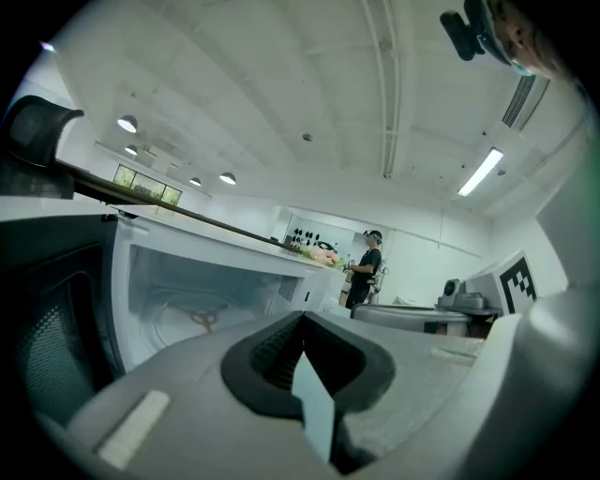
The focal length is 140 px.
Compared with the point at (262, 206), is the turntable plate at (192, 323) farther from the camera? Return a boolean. False
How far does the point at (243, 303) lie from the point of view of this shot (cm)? The depth is 39.2cm.
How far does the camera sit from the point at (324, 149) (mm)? 2906mm or so.
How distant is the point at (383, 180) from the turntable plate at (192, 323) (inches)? ~152.6in
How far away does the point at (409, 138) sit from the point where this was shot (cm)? The camera is 178.8cm from the point at (409, 138).
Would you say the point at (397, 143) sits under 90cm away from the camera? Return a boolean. False
